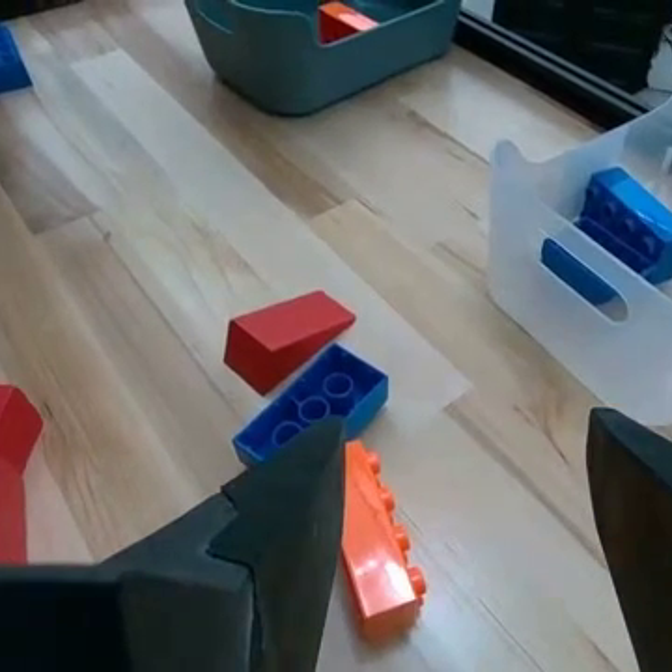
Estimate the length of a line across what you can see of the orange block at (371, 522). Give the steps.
True span ≈ 7.0 cm
Edges: (352, 442), (398, 634)
Apparent span = √((398 − 352)² + (634 − 442)²) = 197 px
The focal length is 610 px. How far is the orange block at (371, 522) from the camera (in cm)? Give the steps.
Distance from the camera = focal length × true span ÷ apparent span = 610 × 7.0 ÷ 197 = 21.7 cm
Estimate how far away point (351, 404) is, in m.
0.26
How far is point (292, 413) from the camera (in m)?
0.26
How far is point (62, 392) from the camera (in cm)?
28.2
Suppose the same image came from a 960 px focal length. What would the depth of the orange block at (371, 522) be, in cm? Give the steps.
Distance from the camera = focal length × true span ÷ apparent span = 960 × 7.0 ÷ 197 = 34.1 cm
